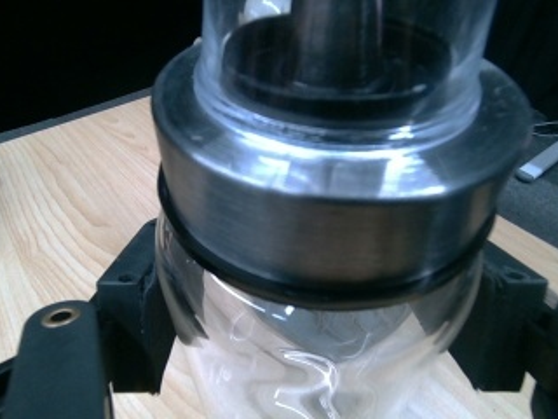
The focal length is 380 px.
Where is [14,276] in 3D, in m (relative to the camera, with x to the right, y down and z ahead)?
(-0.237, 0.060, 0.328)

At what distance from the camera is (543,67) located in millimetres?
1730

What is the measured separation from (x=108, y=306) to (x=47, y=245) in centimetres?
34.6

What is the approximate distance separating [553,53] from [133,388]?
7.002 ft

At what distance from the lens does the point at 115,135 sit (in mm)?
496

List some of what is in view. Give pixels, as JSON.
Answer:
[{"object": "clear glass jar", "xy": [323, 358]}]

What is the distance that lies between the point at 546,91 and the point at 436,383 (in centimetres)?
200.7

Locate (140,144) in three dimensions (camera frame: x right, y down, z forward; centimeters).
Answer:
(-18.1, -8.5, 48.6)

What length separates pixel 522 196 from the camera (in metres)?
1.465

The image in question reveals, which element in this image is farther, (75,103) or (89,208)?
(75,103)

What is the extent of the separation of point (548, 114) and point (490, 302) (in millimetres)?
2216

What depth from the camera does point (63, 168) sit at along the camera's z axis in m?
0.440

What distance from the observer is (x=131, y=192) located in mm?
418

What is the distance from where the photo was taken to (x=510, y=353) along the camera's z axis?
74mm

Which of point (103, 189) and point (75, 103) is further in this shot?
point (75, 103)

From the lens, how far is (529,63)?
1.791 m

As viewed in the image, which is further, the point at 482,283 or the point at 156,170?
the point at 156,170

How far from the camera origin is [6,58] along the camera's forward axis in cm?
121.1
